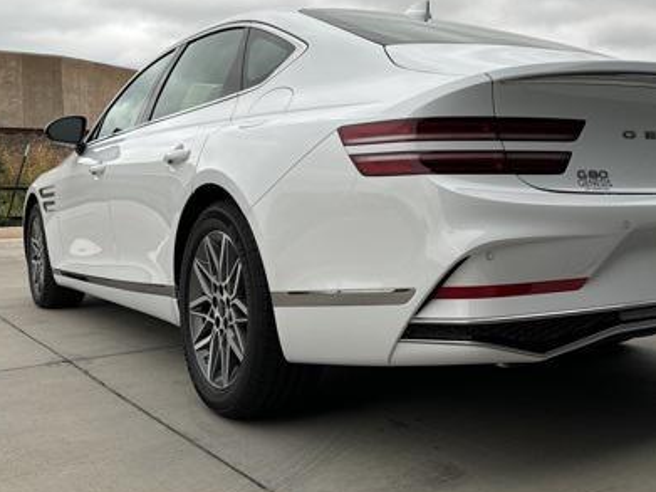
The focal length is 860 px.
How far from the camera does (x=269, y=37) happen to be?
3382 millimetres

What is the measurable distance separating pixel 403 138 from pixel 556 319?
0.66m

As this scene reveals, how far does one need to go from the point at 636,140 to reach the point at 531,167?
0.45 m

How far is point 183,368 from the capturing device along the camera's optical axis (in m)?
4.11

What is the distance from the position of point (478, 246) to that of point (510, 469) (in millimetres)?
765

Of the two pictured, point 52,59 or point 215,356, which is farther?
point 52,59

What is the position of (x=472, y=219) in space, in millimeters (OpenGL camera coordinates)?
(387, 72, -2285)

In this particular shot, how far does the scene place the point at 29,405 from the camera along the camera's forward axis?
3.53m

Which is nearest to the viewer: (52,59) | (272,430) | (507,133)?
(507,133)

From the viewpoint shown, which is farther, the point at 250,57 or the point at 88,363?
the point at 88,363

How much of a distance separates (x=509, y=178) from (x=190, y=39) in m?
2.26

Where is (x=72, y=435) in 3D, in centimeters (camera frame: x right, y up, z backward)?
(-88, -66, -313)

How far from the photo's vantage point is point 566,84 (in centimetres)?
247

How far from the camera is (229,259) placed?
3155mm

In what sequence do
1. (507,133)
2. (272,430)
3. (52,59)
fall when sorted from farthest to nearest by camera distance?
(52,59) → (272,430) → (507,133)

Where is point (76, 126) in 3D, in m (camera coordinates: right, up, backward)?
(-1.51, 0.72, -5.34)

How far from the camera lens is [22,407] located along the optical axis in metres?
3.51

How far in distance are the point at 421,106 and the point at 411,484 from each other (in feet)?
3.59

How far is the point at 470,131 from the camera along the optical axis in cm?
236

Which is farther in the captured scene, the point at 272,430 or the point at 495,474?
the point at 272,430

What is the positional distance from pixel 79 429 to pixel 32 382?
819 mm

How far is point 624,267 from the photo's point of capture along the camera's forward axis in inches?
96.5

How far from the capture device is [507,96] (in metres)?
2.40
